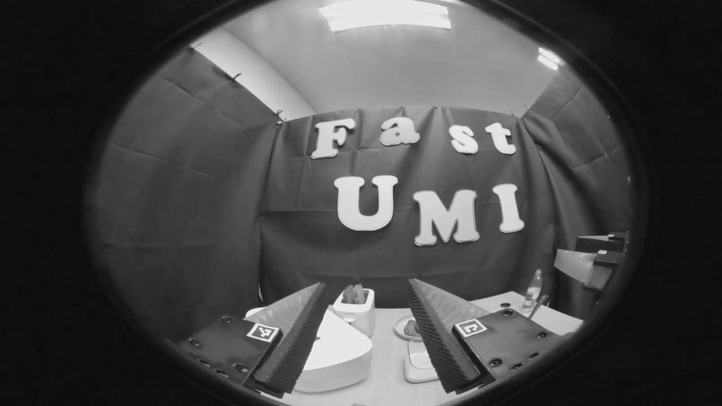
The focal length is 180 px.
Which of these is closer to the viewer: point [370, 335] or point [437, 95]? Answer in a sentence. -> Out of point [370, 335] and point [437, 95], closest to the camera is point [370, 335].
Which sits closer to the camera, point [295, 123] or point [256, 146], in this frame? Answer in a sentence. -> Of point [295, 123] and point [256, 146], the one in front from the camera's view is point [256, 146].
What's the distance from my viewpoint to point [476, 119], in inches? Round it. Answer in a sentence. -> Along the camera's viewing axis, point [476, 119] is 36 inches out.
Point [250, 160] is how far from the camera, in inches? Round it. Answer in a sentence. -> The depth of point [250, 160] is 40 inches.
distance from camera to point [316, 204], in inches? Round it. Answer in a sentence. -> From the lens, point [316, 204] is about 41 inches away.
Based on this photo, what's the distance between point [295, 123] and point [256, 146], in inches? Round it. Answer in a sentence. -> The 3D distance between point [295, 123] and point [256, 146] comes to 17 inches.
